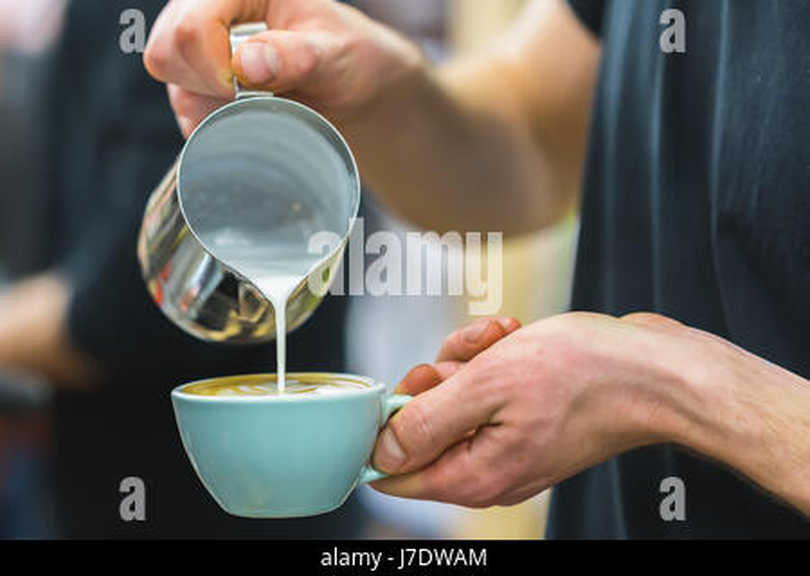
Not the length, the width: how wide is the light blue cup near [283, 445]?
about 83 millimeters
Does the stainless steel milk pitcher near [233, 184] have a width larger than 50 millimeters? True or false?
true
